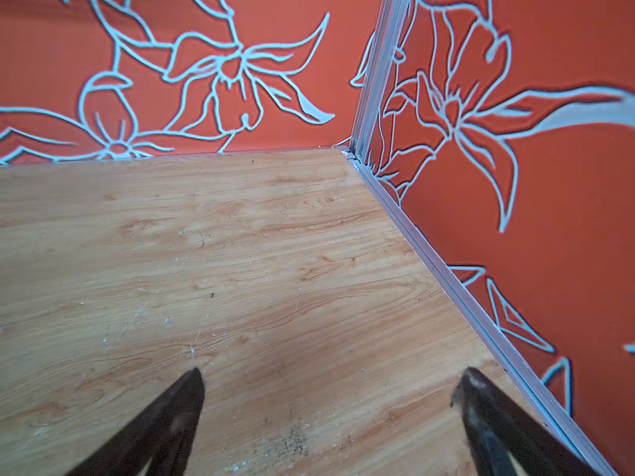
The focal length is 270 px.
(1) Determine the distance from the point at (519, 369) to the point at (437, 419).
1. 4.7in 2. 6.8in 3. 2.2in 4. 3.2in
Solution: 2.
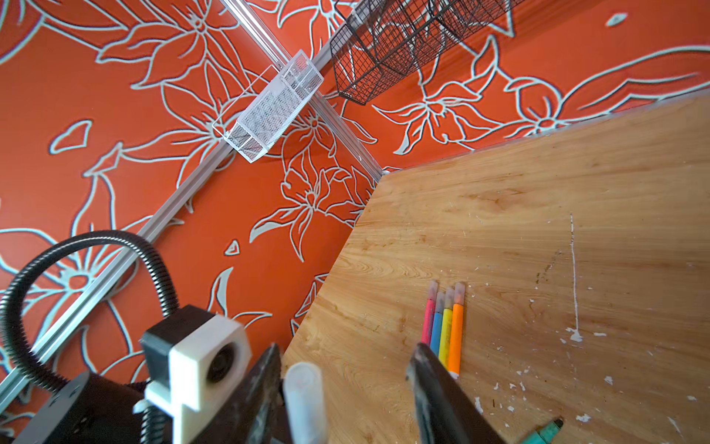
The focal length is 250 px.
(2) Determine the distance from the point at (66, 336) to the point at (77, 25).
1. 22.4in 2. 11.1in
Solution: 1.
